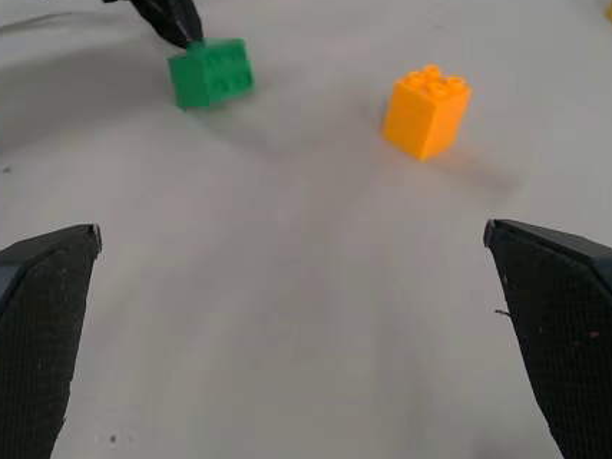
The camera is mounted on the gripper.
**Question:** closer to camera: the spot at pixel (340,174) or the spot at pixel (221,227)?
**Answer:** The spot at pixel (221,227).

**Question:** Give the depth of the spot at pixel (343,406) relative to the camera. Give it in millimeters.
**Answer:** ~200mm.

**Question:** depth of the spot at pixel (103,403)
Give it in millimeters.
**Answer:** ~189mm.

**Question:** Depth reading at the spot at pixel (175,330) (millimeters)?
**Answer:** ~215mm.

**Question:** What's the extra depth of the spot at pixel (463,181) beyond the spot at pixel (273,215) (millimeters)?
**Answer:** ~41mm.

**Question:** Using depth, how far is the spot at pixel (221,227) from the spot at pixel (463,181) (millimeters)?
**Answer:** ~137mm.

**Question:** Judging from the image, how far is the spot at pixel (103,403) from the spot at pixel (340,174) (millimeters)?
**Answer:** ~169mm.

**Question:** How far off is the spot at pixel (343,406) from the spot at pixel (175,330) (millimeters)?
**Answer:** ~68mm.

